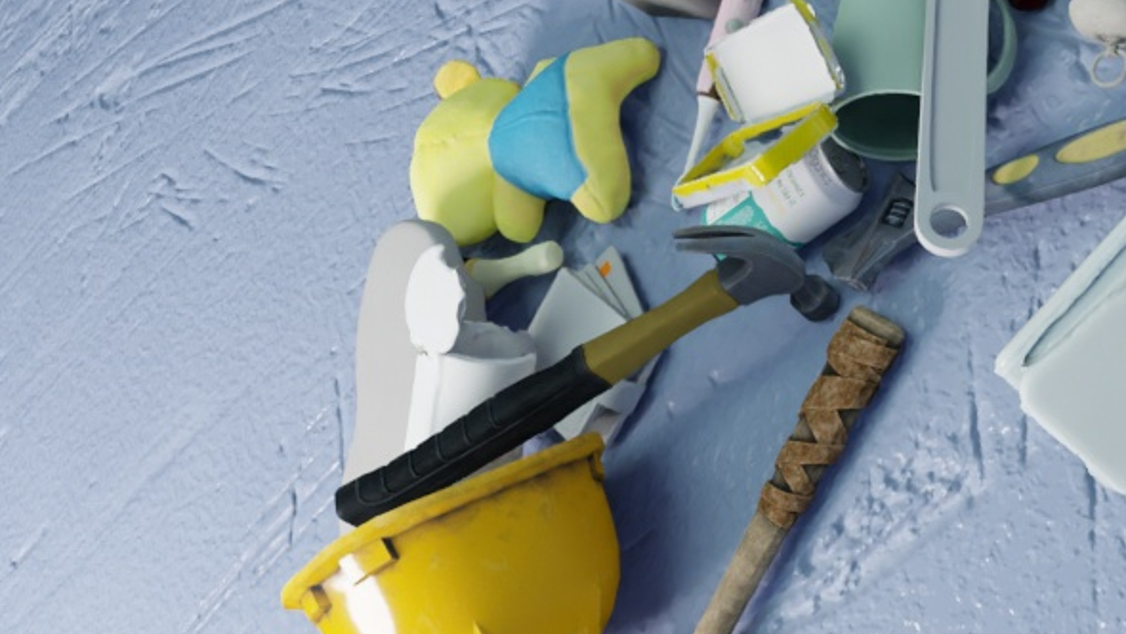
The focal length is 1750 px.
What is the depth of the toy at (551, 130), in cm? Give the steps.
Endpoints: (409, 166), (631, 166)
Physical span ≈ 16.0 cm
Span in the image = 631 - 409 = 222 px
Distance = focal length · physical span / span in the image = 1750 · 16.0 / 222 = 126.1 cm
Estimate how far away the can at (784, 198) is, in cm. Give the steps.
Endpoints: (711, 225), (842, 146)
Physical span ≈ 9.4 cm
Span in the image = √((842 - 711)² + (225 - 146)²) = 153 px
Distance = focal length · physical span / span in the image = 1750 · 9.4 / 153 = 107.5 cm
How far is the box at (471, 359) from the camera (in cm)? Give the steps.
Endpoints: (436, 246), (436, 434)
Physical span ≈ 12.2 cm
Span in the image = 434 - 246 = 188 px
Distance = focal length · physical span / span in the image = 1750 · 12.2 / 188 = 113.6 cm
